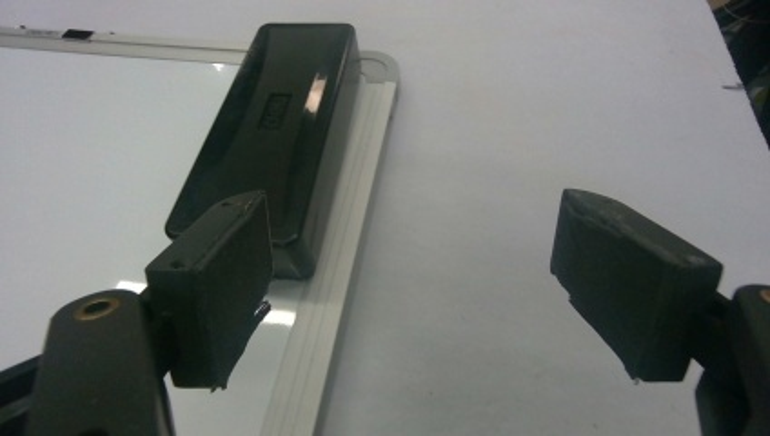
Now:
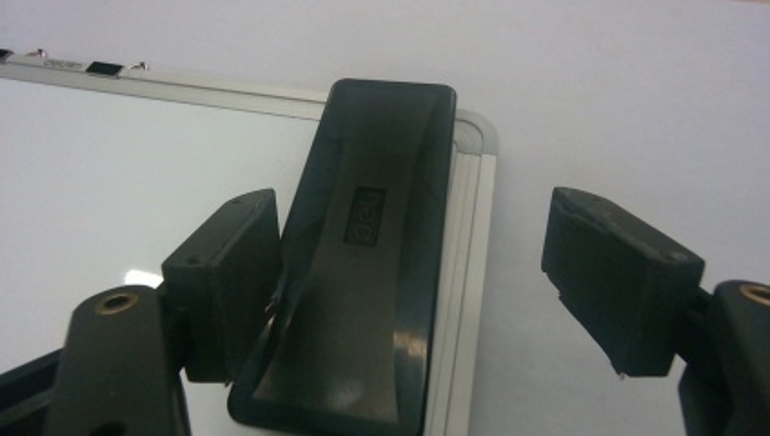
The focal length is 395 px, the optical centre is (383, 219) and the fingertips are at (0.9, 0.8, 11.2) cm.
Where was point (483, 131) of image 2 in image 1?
[387, 64]
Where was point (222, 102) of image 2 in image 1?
[174, 55]
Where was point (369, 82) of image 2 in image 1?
[286, 25]
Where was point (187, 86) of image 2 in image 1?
[144, 44]
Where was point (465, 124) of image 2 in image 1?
[371, 61]
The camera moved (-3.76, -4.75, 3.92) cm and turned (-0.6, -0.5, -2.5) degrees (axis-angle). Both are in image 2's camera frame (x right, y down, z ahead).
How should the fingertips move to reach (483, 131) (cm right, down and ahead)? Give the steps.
Match in image 1: (387, 64)
Lens distortion: small
Corrected for the turn = (387, 64) rotated by (0.6, 0.5, 2.5) degrees = (397, 60)
Parallax in x = 397 - 483 = -86 px
Pixels from centre = 397 - 383 = 14 px
Depth = (focal length · move right - pixels from centre · move ahead) / parallax = (395 · (-3.76) - 14 · 3.92) / (-86) = (-1485.2 - 54.88) / (-86) = -1540.08 / (-86) = 17.9 cm
Right of the camera = (x - centre x) · depth / focal length = (483 - 383) · 17.9 / 395 = 4.5 cm
Down from the camera = (y - centre y) · depth / focal length = (131 - 219) · 17.9 / 395 = -4.0 cm
From the fingertips = (right, down, depth) - fingertips = (4.5, -4.0, 17.9) - (0.9, 0.8, 11.2) = (3.6, -4.8, 6.7) cm
Between the fingers? no
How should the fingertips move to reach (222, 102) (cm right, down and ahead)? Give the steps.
Match in image 1: (174, 55)
Lens distortion: small
Corrected for the turn = (174, 55) rotated by (0.6, 0.5, 2.5) degrees = (185, 42)
Parallax in y = 42 - 102 = -60 px
Pixels from centre = 42 - 219 = -177 px
Depth = (focal length · move down - pixels from centre · move ahead) / parallax = (395 · (-4.75) - (-177) · 3.92) / (-60) = (-1876.25 - (-693.84)) / (-60) = -1182.41 / (-60) = 19.7 cm
Right of the camera = (x - centre x) · depth / focal length = (222 - 383) · 19.7 / 395 = -8.0 cm
Down from the camera = (y - centre y) · depth / focal length = (102 - 219) · 19.7 / 395 = -5.8 cm
From the fingertips = (right, down, depth) - fingertips = (-8.0, -5.8, 19.7) - (0.9, 0.8, 11.2) = (-8.9, -6.6, 8.5) cm
Between the fingers? no
